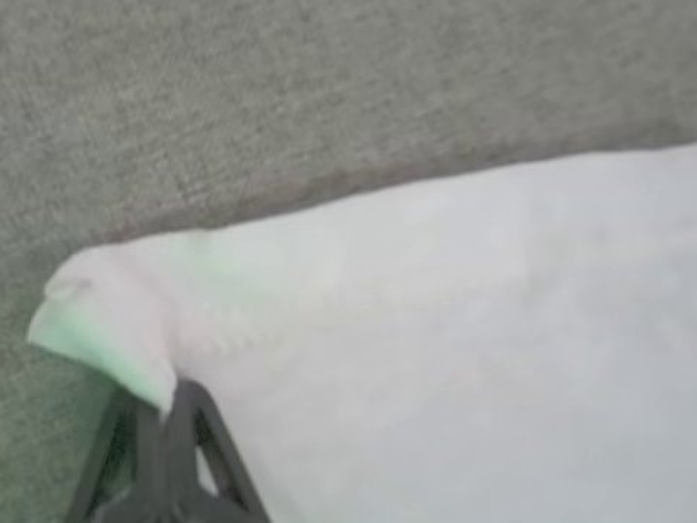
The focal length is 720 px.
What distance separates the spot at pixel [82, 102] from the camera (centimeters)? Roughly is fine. The camera is 12 cm from the spot at pixel [82, 102].
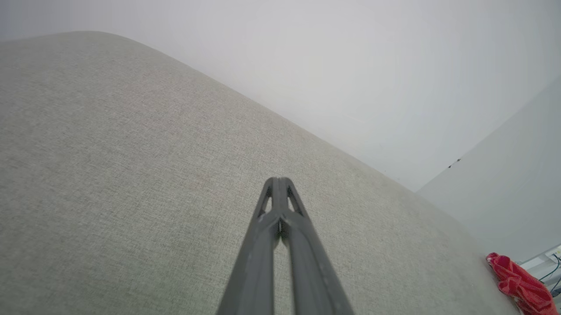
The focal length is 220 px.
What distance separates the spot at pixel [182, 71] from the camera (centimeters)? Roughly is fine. The camera is 41 cm from the spot at pixel [182, 71].
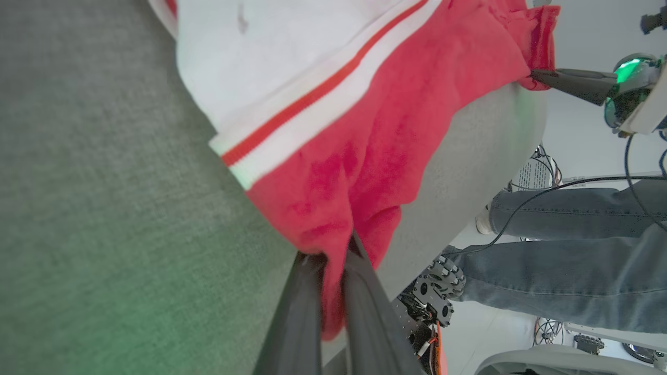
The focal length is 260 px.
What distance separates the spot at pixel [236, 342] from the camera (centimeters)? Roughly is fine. The camera is 11 cm from the spot at pixel [236, 342].
